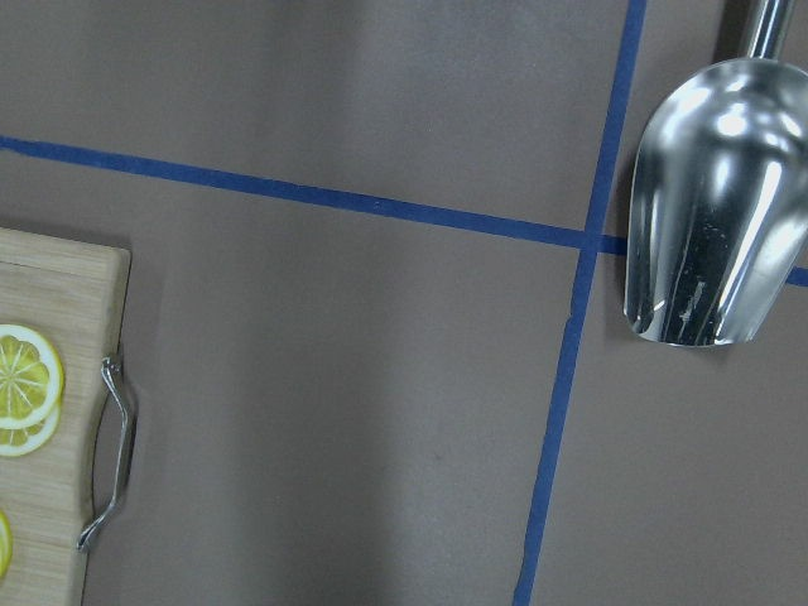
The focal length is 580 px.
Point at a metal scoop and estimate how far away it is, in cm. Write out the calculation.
Location: (712, 215)
Endpoints: (712, 345), (726, 61)
Span in the image = sqrt((726 - 712)^2 + (345 - 61)^2) = 284 px
Actual span: about 14.4 cm
Depth = focal length * actual span / span in the image = 580 * 14.4 / 284 = 29.4 cm
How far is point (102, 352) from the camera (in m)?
0.33
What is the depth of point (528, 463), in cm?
33.9
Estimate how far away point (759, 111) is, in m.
0.29
